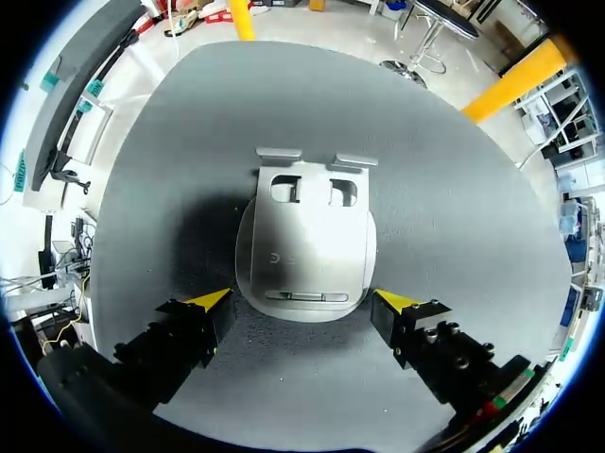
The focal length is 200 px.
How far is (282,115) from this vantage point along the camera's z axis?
0.122 metres

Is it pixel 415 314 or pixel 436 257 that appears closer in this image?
pixel 415 314

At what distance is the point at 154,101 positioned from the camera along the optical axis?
119mm

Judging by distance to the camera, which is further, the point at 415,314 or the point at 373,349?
the point at 373,349

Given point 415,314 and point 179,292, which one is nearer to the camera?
point 415,314

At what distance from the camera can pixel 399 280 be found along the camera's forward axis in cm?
11.8

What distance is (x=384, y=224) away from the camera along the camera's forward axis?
120 millimetres

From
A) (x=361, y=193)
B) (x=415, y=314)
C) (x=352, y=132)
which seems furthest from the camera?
(x=352, y=132)

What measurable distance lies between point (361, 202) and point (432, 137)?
0.314ft

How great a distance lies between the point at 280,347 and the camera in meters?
0.112

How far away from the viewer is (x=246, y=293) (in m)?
0.113

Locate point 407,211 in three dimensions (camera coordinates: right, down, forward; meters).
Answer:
(0.069, -0.007, 0.121)

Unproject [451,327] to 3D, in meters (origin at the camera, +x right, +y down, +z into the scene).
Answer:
(0.059, 0.042, 0.055)

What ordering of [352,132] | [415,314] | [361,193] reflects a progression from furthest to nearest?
[352,132] > [361,193] > [415,314]

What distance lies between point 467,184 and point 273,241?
0.160 meters

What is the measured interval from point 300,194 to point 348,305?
0.212 feet

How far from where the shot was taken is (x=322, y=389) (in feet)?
0.362

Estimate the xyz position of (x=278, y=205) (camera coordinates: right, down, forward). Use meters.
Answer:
(-0.013, -0.008, 0.100)

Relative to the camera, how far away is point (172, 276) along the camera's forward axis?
0.112 metres

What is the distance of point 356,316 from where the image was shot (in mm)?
115

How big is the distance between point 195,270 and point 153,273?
1.56 inches

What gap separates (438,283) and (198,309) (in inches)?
5.98

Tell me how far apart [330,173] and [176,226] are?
0.343 feet
